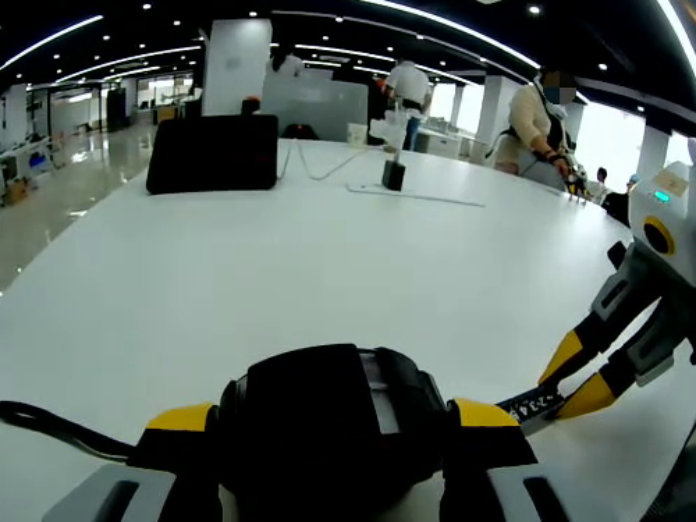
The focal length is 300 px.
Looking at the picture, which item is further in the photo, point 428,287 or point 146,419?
point 428,287

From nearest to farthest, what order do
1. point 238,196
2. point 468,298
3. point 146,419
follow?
point 146,419, point 468,298, point 238,196

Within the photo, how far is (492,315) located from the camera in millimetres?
257

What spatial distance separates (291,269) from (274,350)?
102 mm

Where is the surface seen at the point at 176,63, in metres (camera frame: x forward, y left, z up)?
(3.918, 3.196, 3.773)

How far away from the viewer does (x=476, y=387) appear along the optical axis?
181 mm

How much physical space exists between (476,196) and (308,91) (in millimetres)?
830

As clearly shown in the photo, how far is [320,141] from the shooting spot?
3.354 ft

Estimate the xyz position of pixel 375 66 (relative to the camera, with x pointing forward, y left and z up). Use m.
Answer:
(4.793, -0.543, 3.776)

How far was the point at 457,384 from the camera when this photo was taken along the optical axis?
0.598 feet

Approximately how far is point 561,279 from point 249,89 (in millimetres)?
4528

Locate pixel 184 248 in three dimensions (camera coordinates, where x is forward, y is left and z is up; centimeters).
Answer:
(28.0, 17.4, 1.5)

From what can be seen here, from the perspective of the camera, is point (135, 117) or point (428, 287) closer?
point (428, 287)

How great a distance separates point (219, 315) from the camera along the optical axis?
0.207 m

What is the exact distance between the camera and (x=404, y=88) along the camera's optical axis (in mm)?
2275

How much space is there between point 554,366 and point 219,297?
10.63 inches

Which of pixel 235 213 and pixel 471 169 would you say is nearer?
pixel 235 213

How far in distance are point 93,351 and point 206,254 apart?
15.5 centimetres

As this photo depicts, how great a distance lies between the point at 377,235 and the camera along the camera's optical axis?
0.368 m

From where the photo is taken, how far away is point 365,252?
32.6 cm

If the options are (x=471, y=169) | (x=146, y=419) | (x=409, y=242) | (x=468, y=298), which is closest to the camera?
(x=146, y=419)

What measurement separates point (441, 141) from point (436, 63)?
281.3 centimetres

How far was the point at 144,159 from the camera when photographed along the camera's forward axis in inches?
120.59
